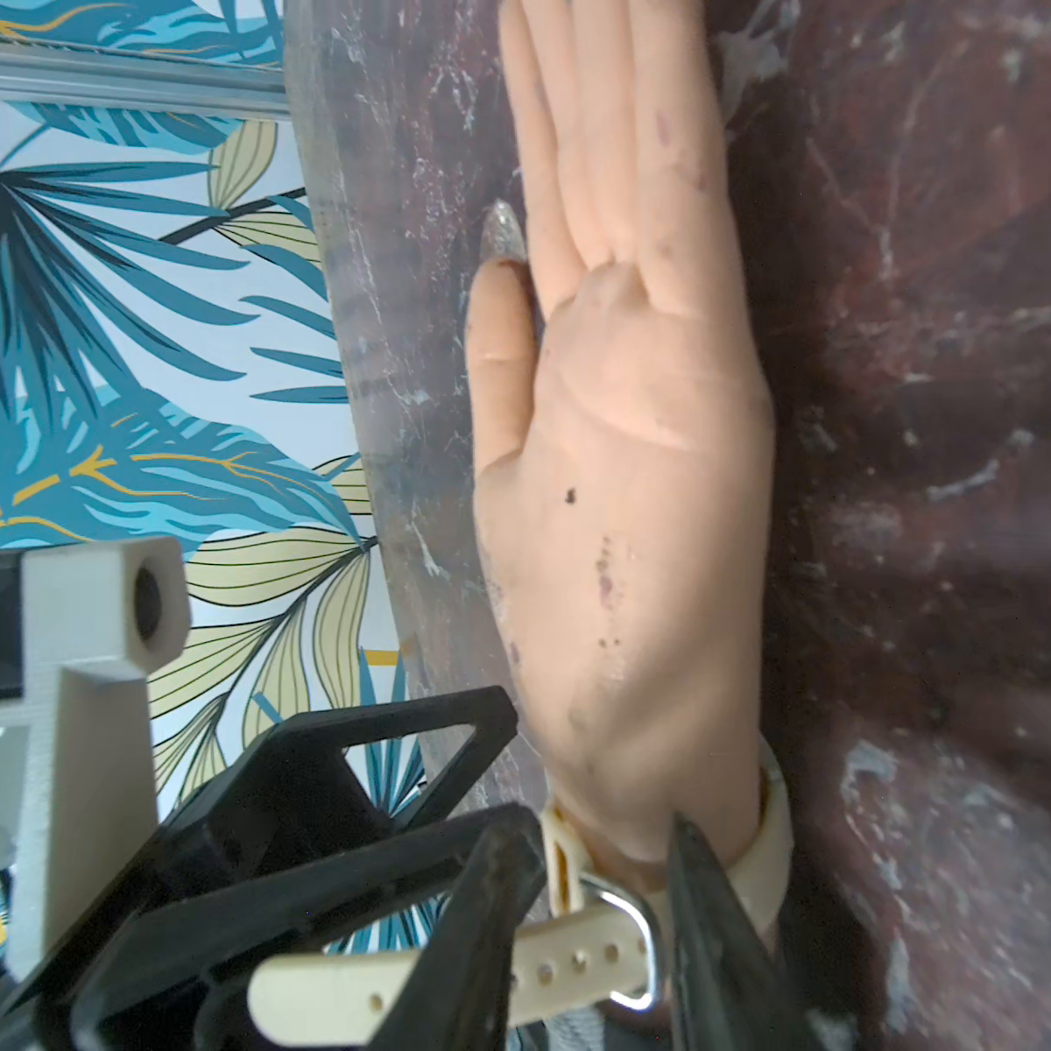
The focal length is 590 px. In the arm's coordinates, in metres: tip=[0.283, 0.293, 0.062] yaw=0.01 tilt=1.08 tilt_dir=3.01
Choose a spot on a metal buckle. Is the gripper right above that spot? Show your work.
Metal buckle: pixel (649, 920)
Going straight down, the gripper lands at: (642, 828)
Gap right in the picture ~ 0.006 m
Gap up in the picture ~ -0.011 m
Picture right, in the arm's axes = (cos(yaw), sin(yaw)) = (cos(0.01), sin(0.01)) = (1.000, 0.010)
Picture up, in the arm's axes = (-sin(yaw), cos(yaw)) = (-0.010, 1.000)
Move = gap right * picture right + gap up * picture up = 0.006 * (1.000, 0.010) + (-0.011) * (-0.010, 1.000) = (0.006, -0.011) m
Target = tip + move = (0.283, 0.293) + (0.006, -0.011) = (0.289, 0.282) m
Length of the move = sqrt(0.006**2 + (-0.011)**2) = 0.013 m
Lined up (within 0.02 m)? 0.013 < 0.02, so yes
